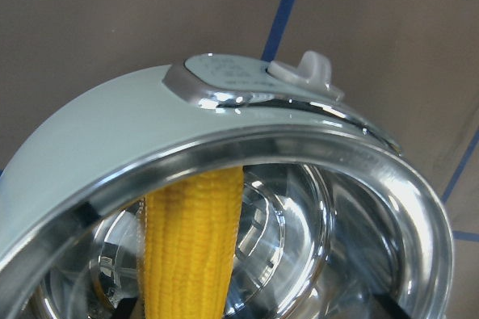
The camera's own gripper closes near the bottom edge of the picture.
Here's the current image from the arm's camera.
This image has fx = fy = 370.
Q1. Horizontal and vertical move so the jaws point at the corn at (192, 215)?
A: 27 millimeters right, then 35 millimeters down
B: 27 millimeters left, then 35 millimeters down
C: 27 millimeters right, then 35 millimeters up
D: 27 millimeters left, then 35 millimeters up
A1. D: 27 millimeters left, then 35 millimeters up

Q2. Determine the axial distance between the fingertips and the corn at (192, 215).
A: 60 millimeters
B: 19 millimeters
C: 34 millimeters
D: 107 millimeters
A2. B: 19 millimeters

